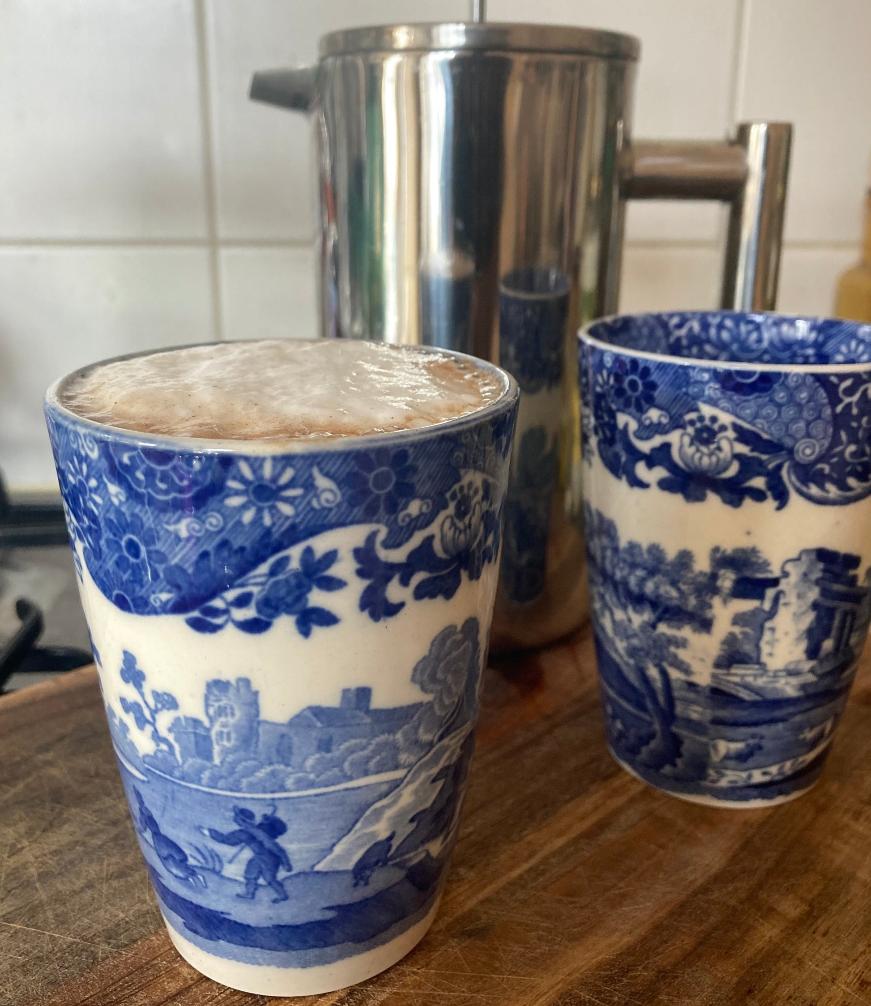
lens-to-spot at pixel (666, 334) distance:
42 centimeters.
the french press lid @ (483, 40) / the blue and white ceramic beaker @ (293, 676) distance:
21 centimeters.
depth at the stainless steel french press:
41 centimeters.
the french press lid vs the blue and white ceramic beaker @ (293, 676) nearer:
The blue and white ceramic beaker.
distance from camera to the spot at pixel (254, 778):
28 centimeters.
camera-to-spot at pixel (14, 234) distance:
57 centimeters.
